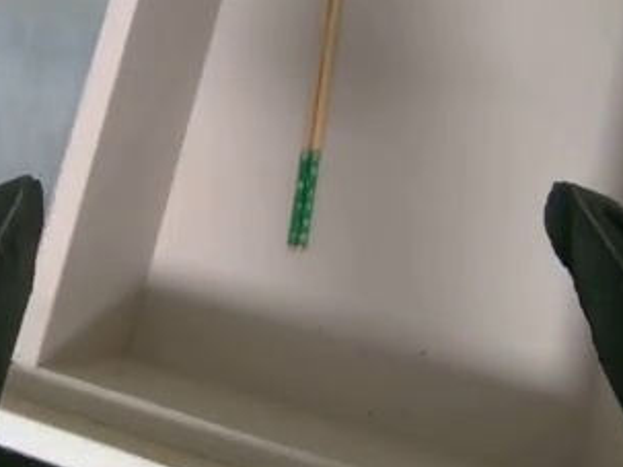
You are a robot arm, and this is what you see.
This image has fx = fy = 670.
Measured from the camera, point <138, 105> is 41 centimetres away.
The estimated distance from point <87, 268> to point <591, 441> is 33 centimetres.
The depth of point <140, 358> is 47 centimetres.
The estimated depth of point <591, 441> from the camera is 43 centimetres.
